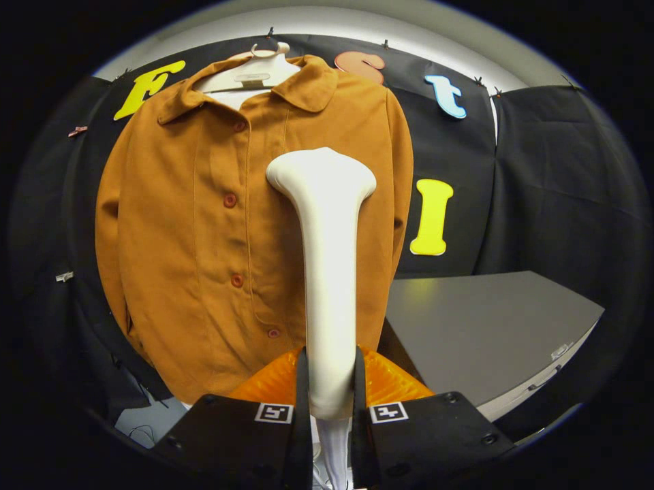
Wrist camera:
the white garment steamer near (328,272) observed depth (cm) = 12.4
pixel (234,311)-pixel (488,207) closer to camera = pixel (234,311)
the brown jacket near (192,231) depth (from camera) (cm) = 21.8
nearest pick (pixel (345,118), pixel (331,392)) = pixel (331,392)
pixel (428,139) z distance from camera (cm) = 66.2
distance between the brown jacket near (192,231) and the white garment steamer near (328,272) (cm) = 18.2
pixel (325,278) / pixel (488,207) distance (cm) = 100.2
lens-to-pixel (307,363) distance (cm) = 11.3
